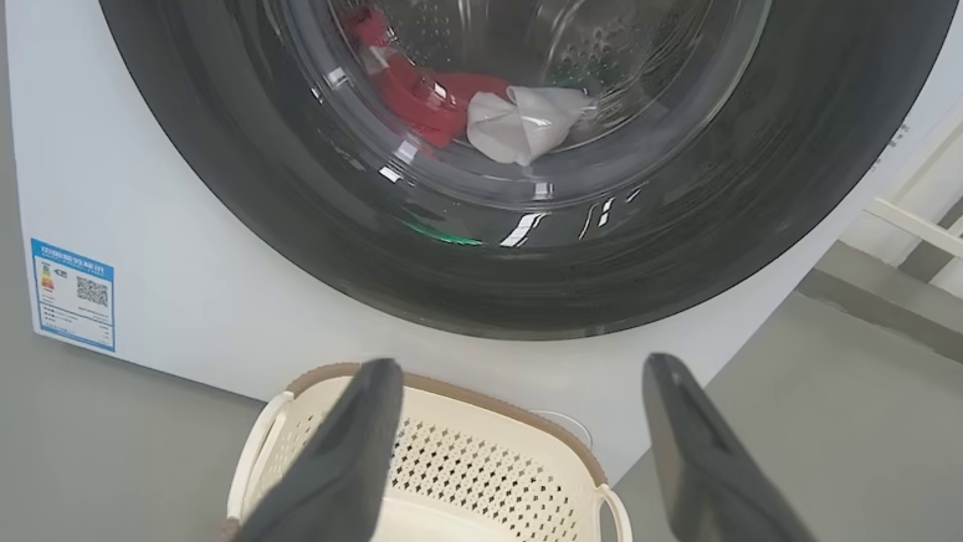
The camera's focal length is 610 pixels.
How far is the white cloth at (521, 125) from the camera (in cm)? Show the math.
Actual span ≈ 8.8 cm
Endpoints: (468, 124), (571, 127)
Span in pixels = √((571 - 468)² + (127 - 124)²) = 103 px
Distance from the camera = focal length · actual span / span in pixels = 610 · 8.8 / 103 = 52.1 cm
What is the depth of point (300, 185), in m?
0.425
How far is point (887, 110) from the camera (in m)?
0.365
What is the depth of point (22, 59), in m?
0.405
